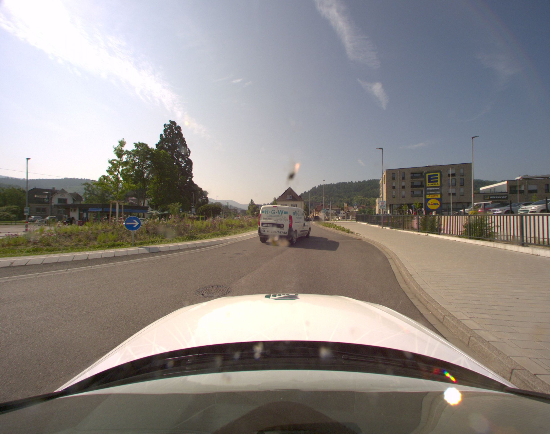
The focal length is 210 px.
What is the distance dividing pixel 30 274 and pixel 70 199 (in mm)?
96896

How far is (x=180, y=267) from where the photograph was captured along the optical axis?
6.00 m

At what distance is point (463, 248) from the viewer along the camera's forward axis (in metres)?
7.90

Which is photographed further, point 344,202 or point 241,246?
point 344,202

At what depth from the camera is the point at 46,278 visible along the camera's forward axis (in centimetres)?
504

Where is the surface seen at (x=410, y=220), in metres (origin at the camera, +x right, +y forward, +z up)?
(10.03, 15.65, -0.39)

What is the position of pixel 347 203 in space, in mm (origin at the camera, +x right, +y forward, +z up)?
(22164, 66400, 3968)

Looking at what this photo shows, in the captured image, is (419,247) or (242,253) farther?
(419,247)

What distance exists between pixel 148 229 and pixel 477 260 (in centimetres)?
1419

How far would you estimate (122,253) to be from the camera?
24.6ft

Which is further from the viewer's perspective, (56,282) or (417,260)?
(417,260)

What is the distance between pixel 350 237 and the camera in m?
13.0

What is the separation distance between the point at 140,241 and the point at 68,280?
5.56 metres

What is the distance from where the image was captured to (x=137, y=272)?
546 centimetres

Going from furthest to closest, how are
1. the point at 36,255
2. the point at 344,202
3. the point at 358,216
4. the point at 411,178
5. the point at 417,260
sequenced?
the point at 411,178, the point at 344,202, the point at 358,216, the point at 36,255, the point at 417,260

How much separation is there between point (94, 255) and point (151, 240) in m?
3.31

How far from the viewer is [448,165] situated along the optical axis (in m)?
65.9

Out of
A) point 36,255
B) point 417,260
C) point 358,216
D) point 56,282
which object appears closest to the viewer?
point 56,282

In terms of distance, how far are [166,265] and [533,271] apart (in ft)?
30.6

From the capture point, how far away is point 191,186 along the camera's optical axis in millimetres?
58567

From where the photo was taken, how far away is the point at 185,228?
13.0 m

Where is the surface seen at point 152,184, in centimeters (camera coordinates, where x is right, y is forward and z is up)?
(-3391, 5531, 836)

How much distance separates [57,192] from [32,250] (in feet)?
301
